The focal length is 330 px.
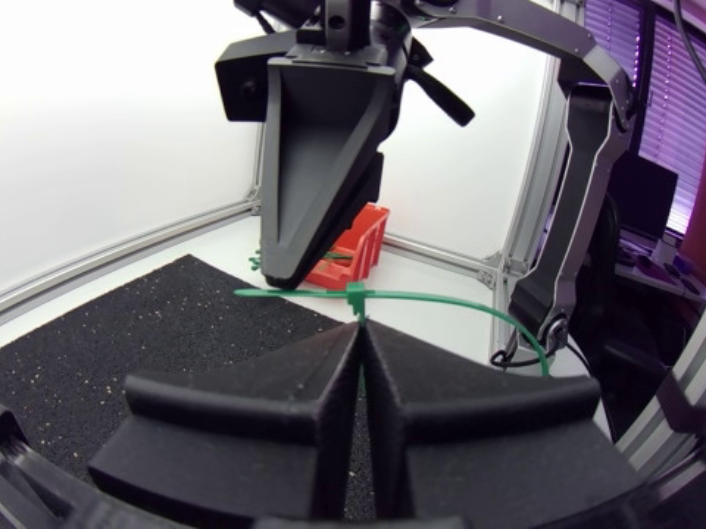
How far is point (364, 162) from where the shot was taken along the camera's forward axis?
116 mm

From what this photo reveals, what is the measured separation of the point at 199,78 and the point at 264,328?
0.574m

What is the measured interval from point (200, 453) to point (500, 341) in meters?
0.522

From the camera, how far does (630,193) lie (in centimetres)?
129.6

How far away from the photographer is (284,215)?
10.8cm

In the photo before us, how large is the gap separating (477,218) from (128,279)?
0.774 m

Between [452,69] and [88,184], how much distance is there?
813 millimetres

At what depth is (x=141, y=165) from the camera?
571 mm

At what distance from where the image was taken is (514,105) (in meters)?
0.634

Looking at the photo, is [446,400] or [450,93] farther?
[450,93]

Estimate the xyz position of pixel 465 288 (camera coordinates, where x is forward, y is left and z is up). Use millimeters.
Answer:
(715, -250, -57)

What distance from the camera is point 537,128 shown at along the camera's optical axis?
60.2 centimetres

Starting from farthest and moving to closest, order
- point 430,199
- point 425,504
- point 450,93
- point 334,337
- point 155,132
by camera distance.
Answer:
point 430,199
point 155,132
point 450,93
point 334,337
point 425,504

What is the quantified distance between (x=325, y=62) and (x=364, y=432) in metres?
0.346

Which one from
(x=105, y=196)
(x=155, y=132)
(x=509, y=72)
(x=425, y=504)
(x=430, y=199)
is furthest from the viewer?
(x=430, y=199)

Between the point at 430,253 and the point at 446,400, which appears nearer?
the point at 446,400

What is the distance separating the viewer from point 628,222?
1357mm

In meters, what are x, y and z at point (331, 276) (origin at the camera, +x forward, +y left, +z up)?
(0.572, 0.037, -0.022)

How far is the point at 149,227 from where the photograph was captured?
64.3cm

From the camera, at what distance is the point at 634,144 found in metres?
1.587

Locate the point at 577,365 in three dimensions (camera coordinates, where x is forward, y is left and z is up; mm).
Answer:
(481, -398, -189)

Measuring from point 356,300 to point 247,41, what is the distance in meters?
0.152

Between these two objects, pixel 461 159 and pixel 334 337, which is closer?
pixel 334 337
